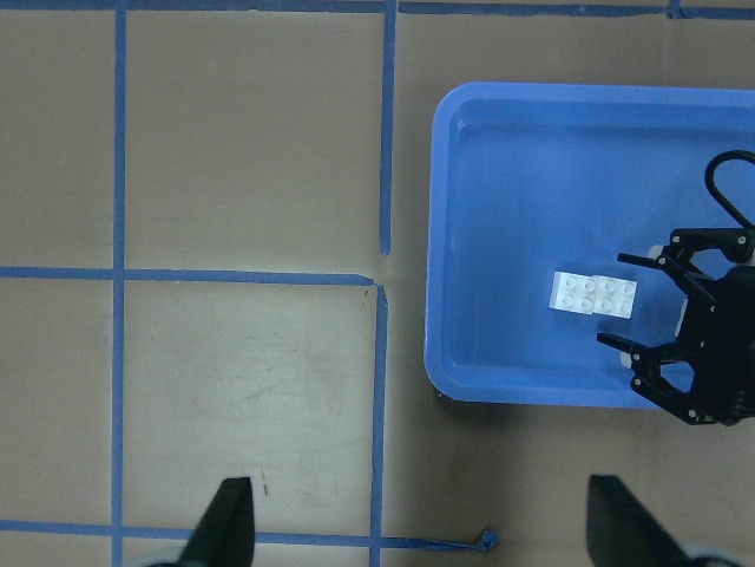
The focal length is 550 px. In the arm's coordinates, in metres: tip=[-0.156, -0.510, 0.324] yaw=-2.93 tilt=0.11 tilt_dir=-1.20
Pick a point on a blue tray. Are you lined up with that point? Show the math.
Blue tray: pixel (557, 177)
Going straight down, the gripper lands at: (404, 348)
Offset right in the picture ≈ 0.137 m
Offset up in the picture ≈ 0.149 m
Picture right, in the arm's axes = (cos(yaw), sin(yaw)) = (cos(-2.93), sin(-2.93)) = (-0.978, -0.210)
Picture up, in the arm's axes = (-sin(yaw), cos(yaw)) = (0.210, -0.978)
Move = offset right × picture right + offset up × picture up = 0.137 × (-0.978, -0.210) + 0.149 × (0.210, -0.978) = (-0.103, -0.174) m
Goal = tip + move = (-0.156, -0.510) + (-0.103, -0.174) = (-0.259, -0.684) m
Distance to move = √((-0.103)² + (-0.174)²) = 0.202 m
Lined up (within 0.02 m)? 0.202 ≥ 0.02, so no
